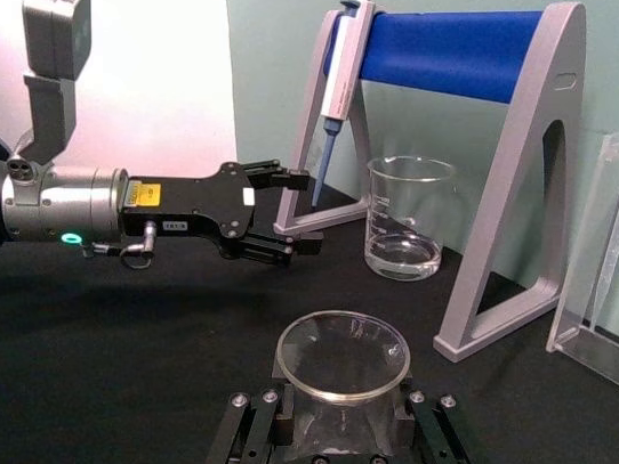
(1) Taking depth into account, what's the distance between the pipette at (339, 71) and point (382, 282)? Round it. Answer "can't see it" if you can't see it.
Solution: That's roughly 0.23 m.
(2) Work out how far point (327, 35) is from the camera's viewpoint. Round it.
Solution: 0.50 m, roughly.
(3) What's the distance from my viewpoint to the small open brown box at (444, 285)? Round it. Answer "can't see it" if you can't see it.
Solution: can't see it
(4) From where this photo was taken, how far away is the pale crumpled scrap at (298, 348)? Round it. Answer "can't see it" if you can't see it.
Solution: can't see it
